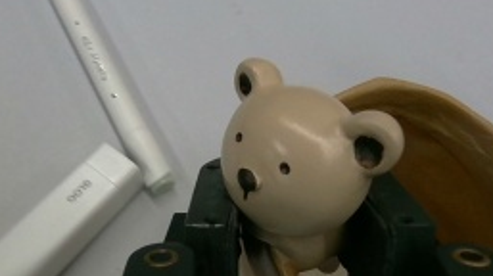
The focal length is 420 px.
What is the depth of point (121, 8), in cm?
22.4
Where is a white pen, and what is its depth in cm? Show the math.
Position in the image: (87, 41)
Edge pixels: (91, 81), (118, 68)
Size in the image = √((118 - 91)² + (81 - 68)²) = 30 px
True size ≈ 1.4 cm
Distance from the camera = focal length · true size / size in the image = 420 · 1.4 / 30 = 19.6 cm
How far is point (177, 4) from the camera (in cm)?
23.0
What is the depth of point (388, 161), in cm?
6.7
